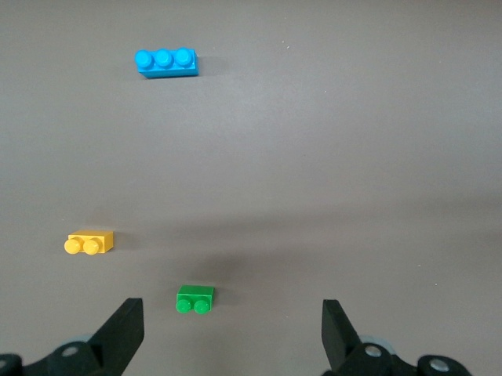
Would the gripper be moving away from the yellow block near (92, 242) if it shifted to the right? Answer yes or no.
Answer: Yes
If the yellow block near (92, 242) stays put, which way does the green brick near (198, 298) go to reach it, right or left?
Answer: Left
